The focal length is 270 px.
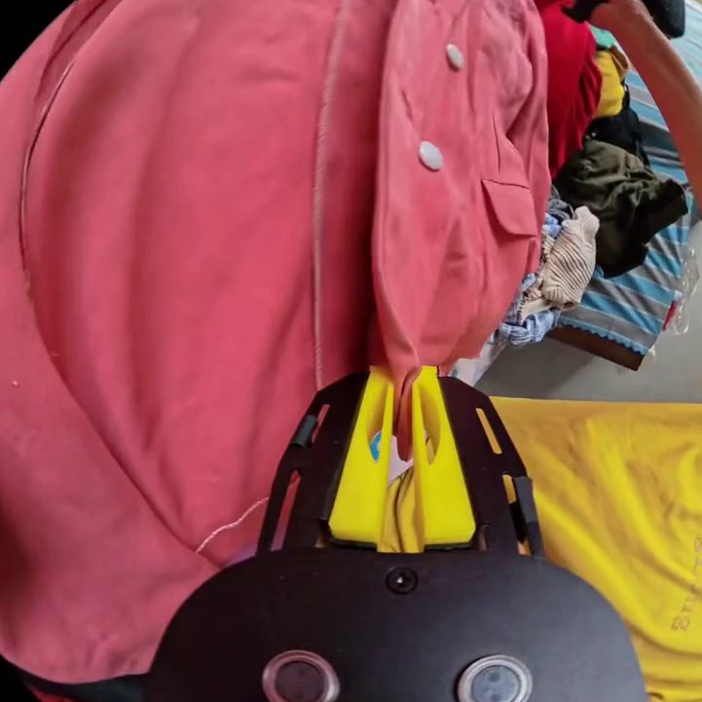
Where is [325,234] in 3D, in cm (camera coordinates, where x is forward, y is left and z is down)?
(13.3, 1.4, -5.9)

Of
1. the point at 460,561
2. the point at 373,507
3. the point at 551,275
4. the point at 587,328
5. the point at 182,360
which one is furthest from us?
the point at 587,328

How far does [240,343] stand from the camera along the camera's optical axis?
119mm

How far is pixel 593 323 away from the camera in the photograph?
33.75 inches

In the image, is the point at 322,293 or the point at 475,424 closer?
the point at 475,424

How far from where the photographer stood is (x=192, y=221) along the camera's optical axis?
8.6cm

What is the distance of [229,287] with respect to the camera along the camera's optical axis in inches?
4.20

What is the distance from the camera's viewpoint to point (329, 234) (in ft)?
0.44

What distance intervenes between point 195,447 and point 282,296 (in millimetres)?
83

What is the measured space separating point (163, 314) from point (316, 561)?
93mm

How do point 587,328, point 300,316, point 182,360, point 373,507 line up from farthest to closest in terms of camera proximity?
point 587,328
point 300,316
point 182,360
point 373,507

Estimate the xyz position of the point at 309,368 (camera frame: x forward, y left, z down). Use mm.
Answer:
(157, 24, 10)

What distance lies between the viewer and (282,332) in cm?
13.5

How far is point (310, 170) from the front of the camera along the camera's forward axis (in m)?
0.11

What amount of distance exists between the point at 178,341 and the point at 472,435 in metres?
0.11

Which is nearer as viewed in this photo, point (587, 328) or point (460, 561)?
point (460, 561)

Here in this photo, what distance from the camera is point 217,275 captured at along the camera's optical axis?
0.10 meters

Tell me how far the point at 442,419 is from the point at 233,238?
10.6cm

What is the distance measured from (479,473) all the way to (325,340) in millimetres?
112

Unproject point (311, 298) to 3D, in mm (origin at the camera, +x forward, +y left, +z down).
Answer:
(142, 21, -27)

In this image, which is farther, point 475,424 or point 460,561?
point 475,424

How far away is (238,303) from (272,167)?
0.195ft

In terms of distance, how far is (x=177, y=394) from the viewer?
0.10 meters
